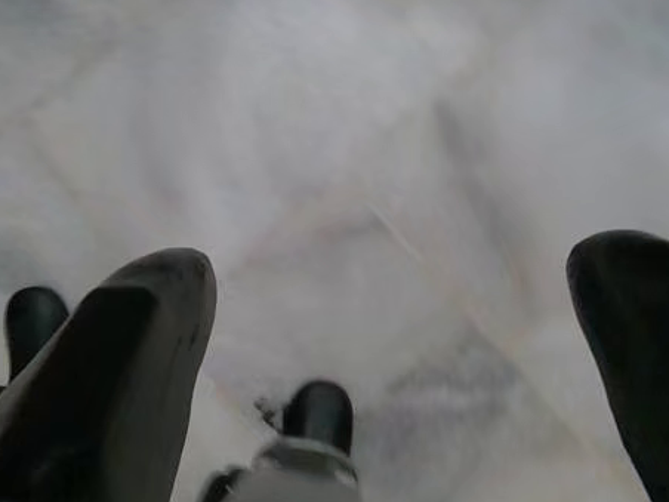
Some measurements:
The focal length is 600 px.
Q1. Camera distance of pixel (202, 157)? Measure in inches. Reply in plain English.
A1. The camera is 25.5 in from pixel (202, 157).

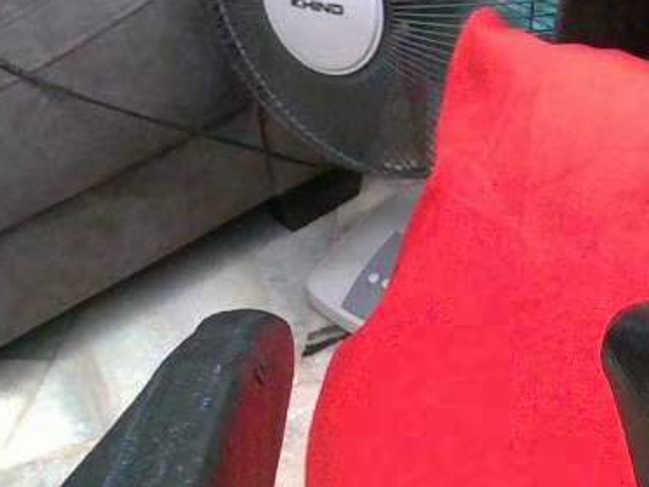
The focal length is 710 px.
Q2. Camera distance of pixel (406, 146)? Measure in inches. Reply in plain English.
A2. The camera is 22.6 in from pixel (406, 146).

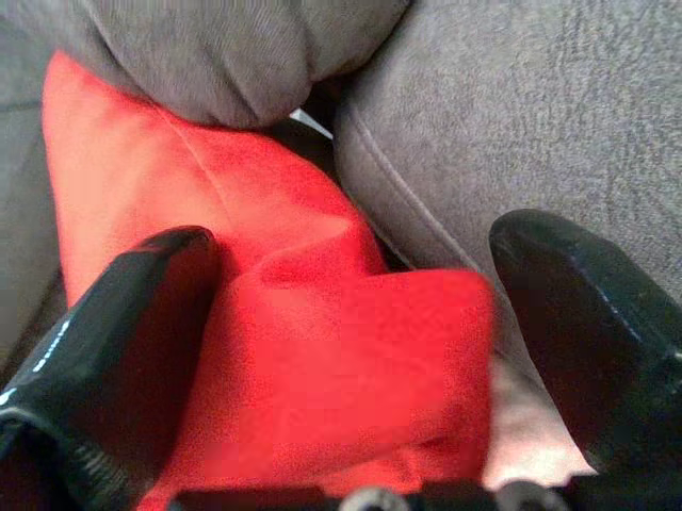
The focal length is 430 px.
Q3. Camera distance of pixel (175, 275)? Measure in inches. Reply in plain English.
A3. The camera is 3.1 in from pixel (175, 275).

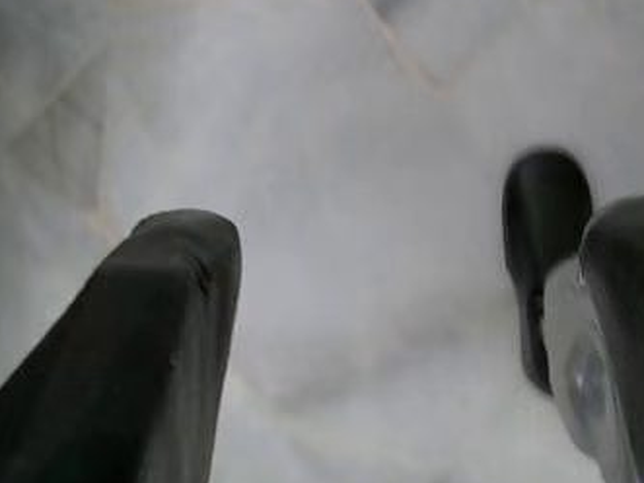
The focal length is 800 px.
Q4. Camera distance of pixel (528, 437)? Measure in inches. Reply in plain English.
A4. The camera is 25.7 in from pixel (528, 437).

